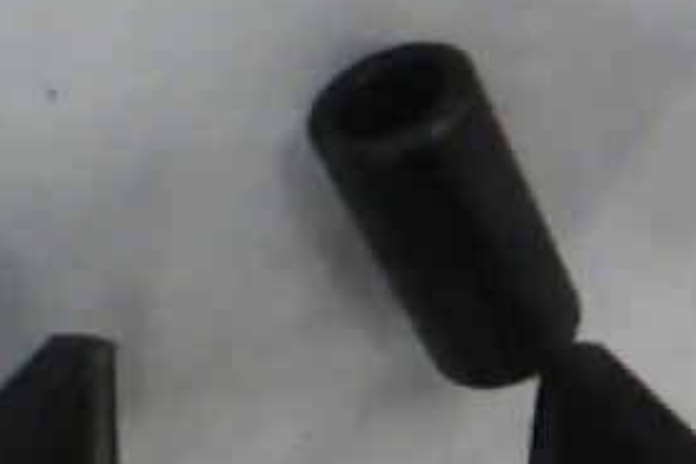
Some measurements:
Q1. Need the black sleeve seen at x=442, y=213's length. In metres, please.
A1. 0.04 m.

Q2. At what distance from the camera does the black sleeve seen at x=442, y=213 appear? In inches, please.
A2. 5 in, roughly.

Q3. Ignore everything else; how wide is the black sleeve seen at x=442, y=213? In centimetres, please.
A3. Maybe 2 cm.

